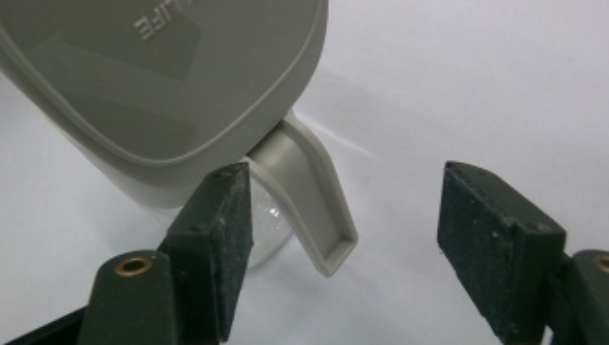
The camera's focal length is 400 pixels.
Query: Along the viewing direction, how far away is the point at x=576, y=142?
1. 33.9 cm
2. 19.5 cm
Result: 2
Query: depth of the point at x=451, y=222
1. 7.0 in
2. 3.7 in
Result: 2
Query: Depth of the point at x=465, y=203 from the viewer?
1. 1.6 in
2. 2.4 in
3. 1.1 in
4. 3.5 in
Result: 4
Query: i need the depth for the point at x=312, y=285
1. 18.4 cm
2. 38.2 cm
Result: 1
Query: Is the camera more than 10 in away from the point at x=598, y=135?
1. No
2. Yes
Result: 1
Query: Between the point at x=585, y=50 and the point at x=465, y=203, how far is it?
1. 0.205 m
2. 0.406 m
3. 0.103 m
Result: 1
